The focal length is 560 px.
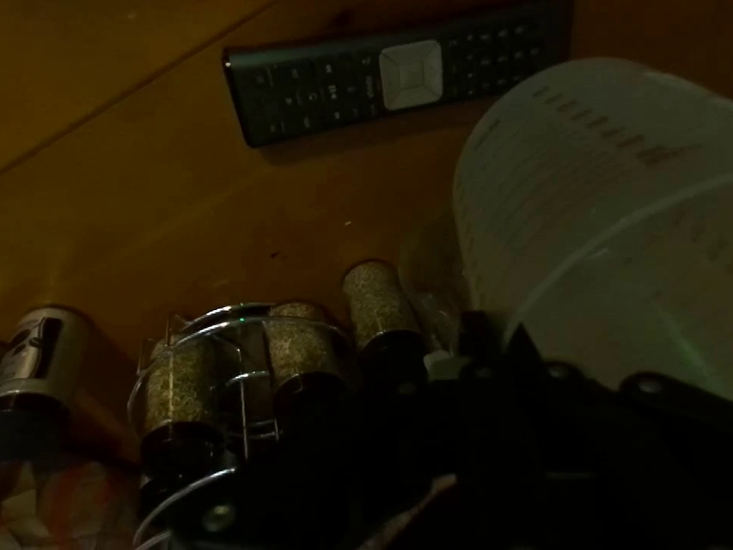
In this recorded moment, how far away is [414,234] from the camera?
410mm

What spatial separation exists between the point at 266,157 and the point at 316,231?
0.065 metres

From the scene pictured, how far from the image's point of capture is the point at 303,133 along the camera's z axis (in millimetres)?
314

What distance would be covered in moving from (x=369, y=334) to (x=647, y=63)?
255 millimetres

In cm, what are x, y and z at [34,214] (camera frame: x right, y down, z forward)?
(-19.7, -3.6, 34.3)

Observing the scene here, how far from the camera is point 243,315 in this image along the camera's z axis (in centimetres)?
41.4

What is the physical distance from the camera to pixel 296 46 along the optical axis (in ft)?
0.946

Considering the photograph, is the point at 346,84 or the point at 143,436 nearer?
the point at 346,84

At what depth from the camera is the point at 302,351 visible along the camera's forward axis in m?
0.379

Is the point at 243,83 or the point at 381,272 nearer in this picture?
the point at 243,83

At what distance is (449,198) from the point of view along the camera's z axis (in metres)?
0.396

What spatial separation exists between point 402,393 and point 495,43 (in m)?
0.247

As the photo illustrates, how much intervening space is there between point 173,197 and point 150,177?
0.70 inches

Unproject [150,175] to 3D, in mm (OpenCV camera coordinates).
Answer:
(-129, -60, 342)

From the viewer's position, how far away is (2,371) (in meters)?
0.338

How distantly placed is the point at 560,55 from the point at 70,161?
0.287 metres

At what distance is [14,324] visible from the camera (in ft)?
1.273

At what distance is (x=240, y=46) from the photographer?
1.005ft

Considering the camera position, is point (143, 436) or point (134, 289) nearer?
point (143, 436)

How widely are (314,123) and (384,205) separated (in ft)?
0.316

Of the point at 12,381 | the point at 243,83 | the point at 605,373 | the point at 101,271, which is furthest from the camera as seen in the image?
the point at 101,271

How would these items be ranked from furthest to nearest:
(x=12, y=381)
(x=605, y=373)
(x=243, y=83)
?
(x=12, y=381), (x=243, y=83), (x=605, y=373)

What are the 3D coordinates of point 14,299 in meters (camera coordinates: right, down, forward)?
(-0.229, 0.016, 0.377)
